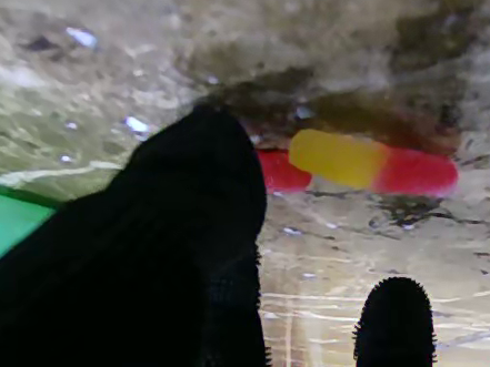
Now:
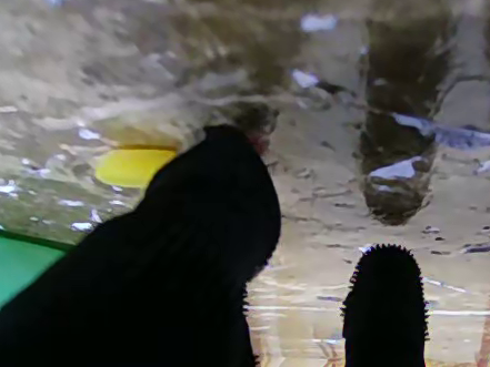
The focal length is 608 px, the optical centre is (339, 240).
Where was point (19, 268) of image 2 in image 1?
hidden
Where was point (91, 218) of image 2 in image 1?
hidden
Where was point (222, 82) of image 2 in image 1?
out of view
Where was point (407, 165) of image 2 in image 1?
out of view
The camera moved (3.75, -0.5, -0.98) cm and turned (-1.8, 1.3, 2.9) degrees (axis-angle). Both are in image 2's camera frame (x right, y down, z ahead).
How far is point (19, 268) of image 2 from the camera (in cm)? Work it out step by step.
Match in image 1: hidden, so can't triangulate
Estimated depth ≈ 18.6 cm
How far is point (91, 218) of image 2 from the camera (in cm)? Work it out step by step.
Match in image 1: hidden, so can't triangulate
Estimated depth ≈ 17.1 cm
